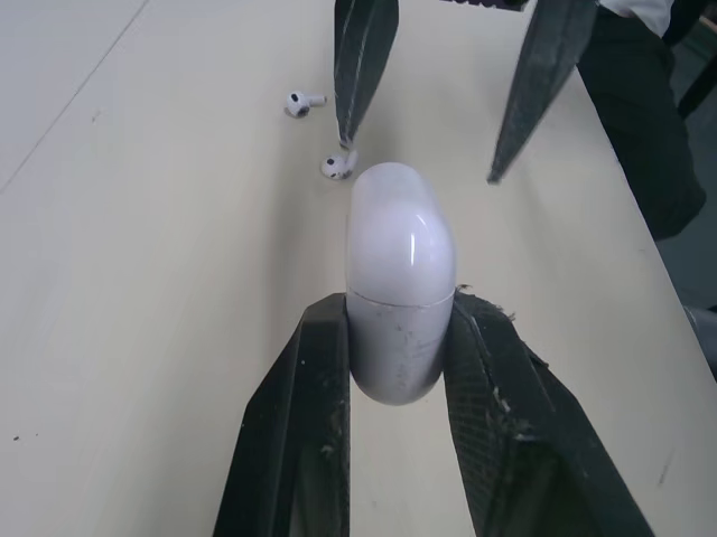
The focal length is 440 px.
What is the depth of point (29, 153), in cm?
25.6
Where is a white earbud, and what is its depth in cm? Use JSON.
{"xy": [299, 103], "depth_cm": 27.3}
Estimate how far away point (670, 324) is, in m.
0.239
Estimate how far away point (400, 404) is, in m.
0.086
